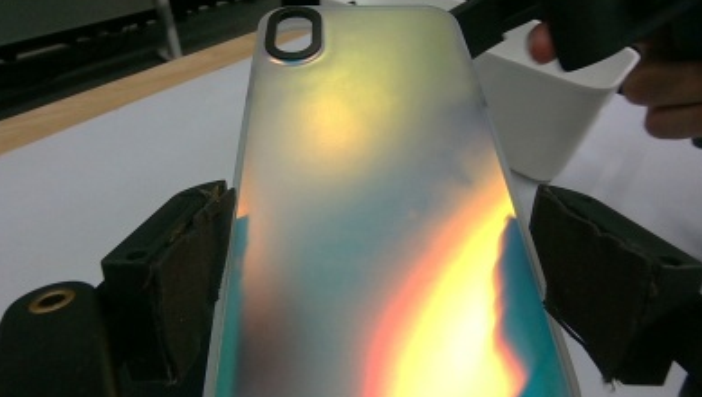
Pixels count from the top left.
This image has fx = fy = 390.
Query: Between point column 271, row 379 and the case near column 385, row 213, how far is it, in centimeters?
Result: About 4.1 centimeters, straight-line.
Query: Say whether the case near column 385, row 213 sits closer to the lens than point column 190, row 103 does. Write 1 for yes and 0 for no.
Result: 1
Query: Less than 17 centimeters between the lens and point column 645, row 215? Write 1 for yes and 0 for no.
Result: 0
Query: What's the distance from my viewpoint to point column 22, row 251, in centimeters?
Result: Roughly 25.7 centimeters.
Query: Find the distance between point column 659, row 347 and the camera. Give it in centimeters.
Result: It's about 6.7 centimeters away.
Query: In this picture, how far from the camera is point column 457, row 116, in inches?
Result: Its depth is about 4.1 inches.
